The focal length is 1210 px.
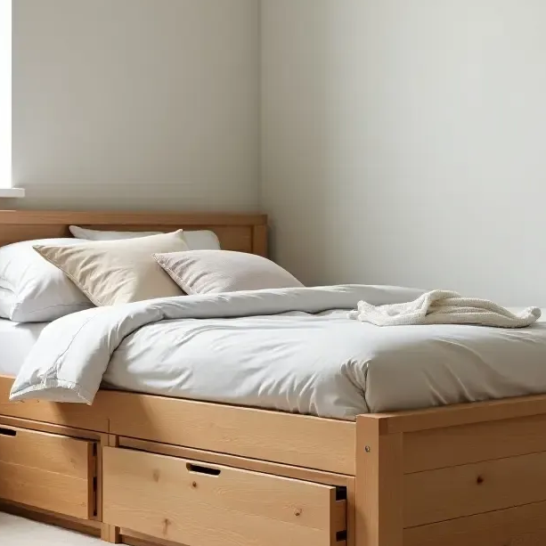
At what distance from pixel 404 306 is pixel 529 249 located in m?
0.95

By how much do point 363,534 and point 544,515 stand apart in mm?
583

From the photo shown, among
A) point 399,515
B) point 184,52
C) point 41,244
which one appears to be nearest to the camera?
point 399,515

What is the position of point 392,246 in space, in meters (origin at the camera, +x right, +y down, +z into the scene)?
(0.43, -0.10, 4.40)

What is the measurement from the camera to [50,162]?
429 cm

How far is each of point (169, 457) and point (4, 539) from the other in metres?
0.62

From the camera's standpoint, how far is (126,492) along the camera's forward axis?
10.3 feet

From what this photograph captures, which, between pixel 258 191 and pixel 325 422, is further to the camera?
pixel 258 191

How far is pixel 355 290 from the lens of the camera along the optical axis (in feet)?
11.7

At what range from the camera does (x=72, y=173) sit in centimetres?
436

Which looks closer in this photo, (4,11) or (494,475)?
(494,475)

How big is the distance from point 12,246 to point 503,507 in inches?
73.2

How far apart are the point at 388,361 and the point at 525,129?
162 centimetres

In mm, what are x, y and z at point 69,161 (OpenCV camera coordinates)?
(-725, -396, 4345)

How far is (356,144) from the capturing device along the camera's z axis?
14.8 ft

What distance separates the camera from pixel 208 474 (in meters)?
2.90

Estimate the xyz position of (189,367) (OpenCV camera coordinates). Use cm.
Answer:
(-20, 23, 295)

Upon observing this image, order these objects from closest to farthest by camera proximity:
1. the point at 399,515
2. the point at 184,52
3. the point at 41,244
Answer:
the point at 399,515 < the point at 41,244 < the point at 184,52

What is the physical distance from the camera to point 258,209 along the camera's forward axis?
195 inches

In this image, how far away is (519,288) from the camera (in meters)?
3.95

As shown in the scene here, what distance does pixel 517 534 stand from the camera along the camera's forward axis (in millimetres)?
2821

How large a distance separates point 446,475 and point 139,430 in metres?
0.84

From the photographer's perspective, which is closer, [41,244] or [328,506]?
[328,506]
